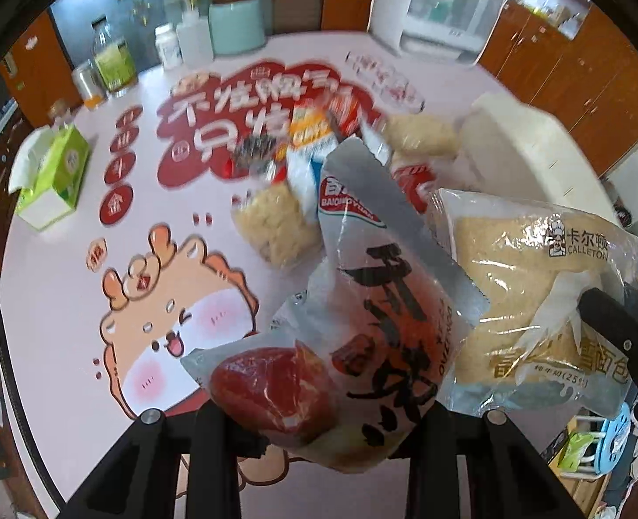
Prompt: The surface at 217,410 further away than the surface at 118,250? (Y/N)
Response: N

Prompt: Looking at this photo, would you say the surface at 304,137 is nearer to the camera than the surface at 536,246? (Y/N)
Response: N

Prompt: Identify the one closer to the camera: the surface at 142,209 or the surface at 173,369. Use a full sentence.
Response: Of the surface at 142,209 and the surface at 173,369, the lower depth value goes to the surface at 173,369.

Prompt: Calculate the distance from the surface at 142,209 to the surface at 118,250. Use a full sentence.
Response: The straight-line distance between the surface at 142,209 and the surface at 118,250 is 55 mm.

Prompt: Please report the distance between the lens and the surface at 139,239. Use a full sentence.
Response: The range from the camera to the surface at 139,239 is 247 mm.

